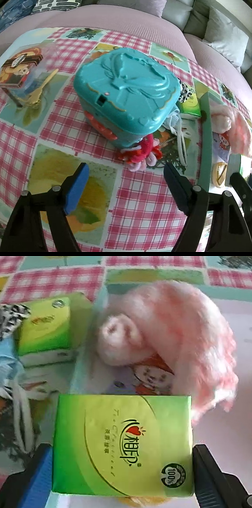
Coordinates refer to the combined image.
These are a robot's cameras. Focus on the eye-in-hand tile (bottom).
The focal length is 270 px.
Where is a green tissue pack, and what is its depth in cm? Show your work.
Pixel: (122, 445)
Edge pixels: (53, 444), (191, 447)
Apparent span = √((191 - 53)² + (447 - 444)²) = 138 px
Real span ≈ 6.0 cm
Depth = focal length · real span / apparent span = 270 · 6.0 / 138 = 11.7 cm
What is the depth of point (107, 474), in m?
0.108
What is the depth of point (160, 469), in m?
0.107
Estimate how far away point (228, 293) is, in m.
0.227
